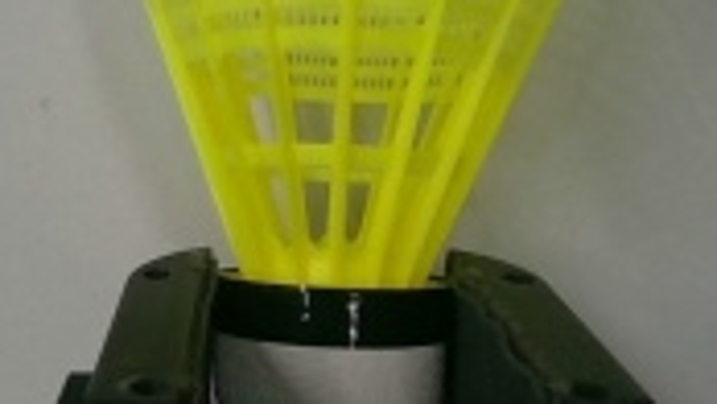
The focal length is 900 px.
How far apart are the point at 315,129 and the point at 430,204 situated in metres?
0.014

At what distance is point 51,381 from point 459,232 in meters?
0.058

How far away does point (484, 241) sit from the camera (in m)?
0.119

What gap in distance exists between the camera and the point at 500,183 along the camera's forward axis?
121 millimetres

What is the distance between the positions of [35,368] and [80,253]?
0.017 m

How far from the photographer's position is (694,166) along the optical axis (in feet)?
0.392

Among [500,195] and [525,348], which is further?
[500,195]

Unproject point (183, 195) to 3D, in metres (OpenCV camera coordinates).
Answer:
(-0.025, -0.001, 0.123)

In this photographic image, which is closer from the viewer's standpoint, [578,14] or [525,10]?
[525,10]

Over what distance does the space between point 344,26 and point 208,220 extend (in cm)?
4.5

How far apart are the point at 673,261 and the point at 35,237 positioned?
8.5 cm

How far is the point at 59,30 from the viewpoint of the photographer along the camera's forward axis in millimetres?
132

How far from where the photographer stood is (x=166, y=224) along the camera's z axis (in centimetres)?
12.2

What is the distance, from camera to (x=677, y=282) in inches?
4.54

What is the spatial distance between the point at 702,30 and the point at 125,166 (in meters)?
0.079

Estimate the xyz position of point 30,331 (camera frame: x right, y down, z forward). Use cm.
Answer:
(-4.5, 1.8, 11.8)

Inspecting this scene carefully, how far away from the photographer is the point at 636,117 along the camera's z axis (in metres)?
0.122

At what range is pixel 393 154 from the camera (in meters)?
0.088

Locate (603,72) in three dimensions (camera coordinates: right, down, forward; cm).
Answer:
(3.2, -1.7, 12.4)

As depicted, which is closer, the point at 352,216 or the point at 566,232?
the point at 352,216

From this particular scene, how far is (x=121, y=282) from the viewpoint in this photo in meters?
0.120
